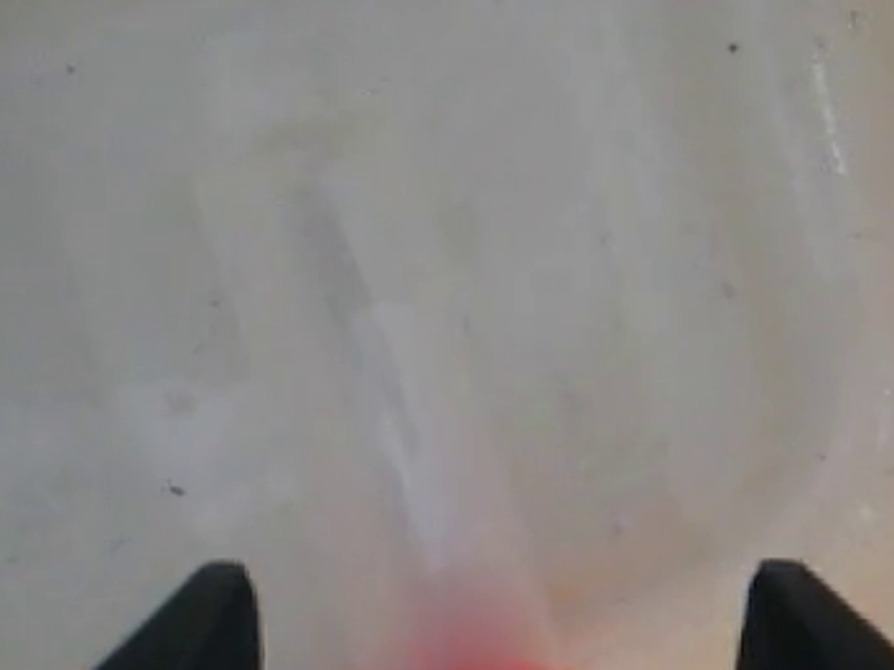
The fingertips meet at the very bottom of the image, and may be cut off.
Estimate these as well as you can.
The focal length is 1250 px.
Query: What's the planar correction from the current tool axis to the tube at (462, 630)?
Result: left: 6 mm, down: 40 mm
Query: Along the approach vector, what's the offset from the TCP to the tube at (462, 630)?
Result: 64 mm
